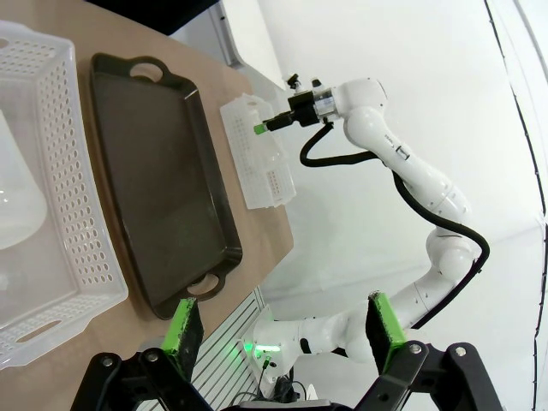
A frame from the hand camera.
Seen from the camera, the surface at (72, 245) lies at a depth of 28.7 cm.
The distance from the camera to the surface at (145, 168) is 44.8 cm.
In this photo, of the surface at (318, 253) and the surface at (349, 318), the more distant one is the surface at (318, 253).
